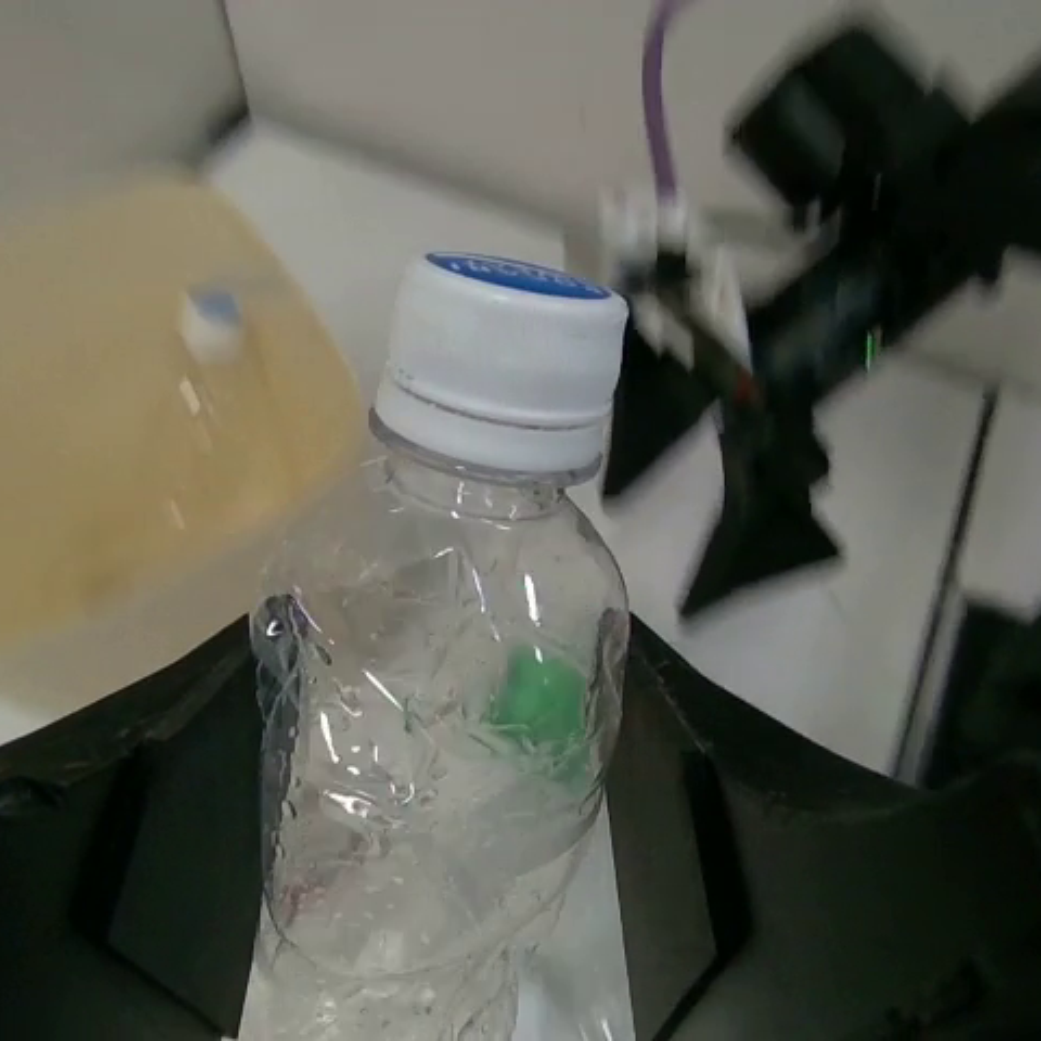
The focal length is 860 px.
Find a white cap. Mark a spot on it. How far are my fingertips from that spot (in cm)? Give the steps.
Where the fingertips would meet: pixel (446, 624), depth: about 14.9 cm
White cap: pixel (504, 367), depth: about 10.3 cm
Ahead = object depth - fingertip depth = 10.3 - 14.9 = -4.6 cm
Right of the fingertips: about 0.9 cm
Down from the fingertips: about -3.6 cm
Distance = sqrt(ahead^2 + right^2 + down^2) = sqrt((-4.6)^2 + 0.9^2 + (-3.6)^2) = 5.9 cm
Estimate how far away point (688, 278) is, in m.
0.325
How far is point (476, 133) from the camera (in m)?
0.740
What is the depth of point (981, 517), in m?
0.616
